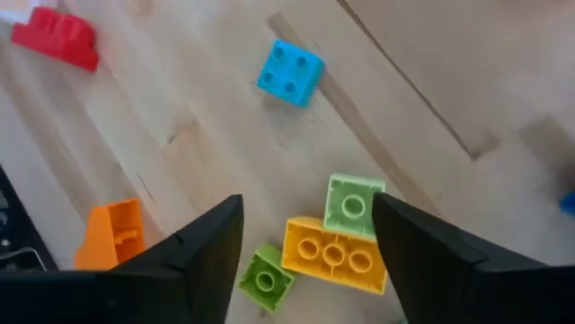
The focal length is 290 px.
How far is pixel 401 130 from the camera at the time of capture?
18.0 centimetres

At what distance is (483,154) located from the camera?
0.166 metres

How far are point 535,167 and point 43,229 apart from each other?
42.5cm

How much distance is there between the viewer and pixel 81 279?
34 mm

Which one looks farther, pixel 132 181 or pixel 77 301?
pixel 132 181

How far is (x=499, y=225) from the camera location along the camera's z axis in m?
0.166

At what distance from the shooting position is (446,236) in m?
0.071

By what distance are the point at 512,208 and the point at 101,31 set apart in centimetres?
33.8

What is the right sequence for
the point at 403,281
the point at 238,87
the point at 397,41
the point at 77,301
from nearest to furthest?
the point at 77,301
the point at 403,281
the point at 397,41
the point at 238,87

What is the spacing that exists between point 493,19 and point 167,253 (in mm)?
196

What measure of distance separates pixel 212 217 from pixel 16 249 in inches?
12.88

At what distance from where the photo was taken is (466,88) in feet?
0.547

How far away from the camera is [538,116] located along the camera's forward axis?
0.512 ft

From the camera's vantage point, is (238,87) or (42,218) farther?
(42,218)

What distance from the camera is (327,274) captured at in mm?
180

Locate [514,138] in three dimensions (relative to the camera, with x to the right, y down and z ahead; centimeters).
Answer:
(12.6, -1.2, 16.1)

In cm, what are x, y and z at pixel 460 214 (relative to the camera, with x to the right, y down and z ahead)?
(10.3, 3.2, 17.2)

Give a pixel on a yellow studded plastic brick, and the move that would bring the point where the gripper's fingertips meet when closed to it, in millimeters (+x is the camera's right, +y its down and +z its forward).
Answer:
[334,254], offset (19, 39, 72)
